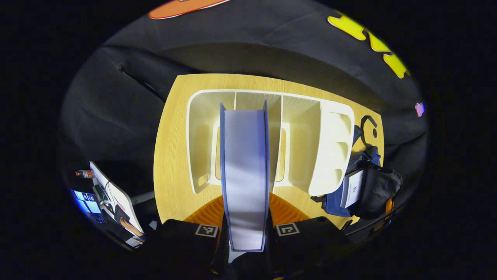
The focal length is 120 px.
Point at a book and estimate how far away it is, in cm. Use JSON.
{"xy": [245, 175], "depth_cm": 10.5}
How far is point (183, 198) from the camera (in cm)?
30.8
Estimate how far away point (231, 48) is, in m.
0.24
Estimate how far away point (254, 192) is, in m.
0.10
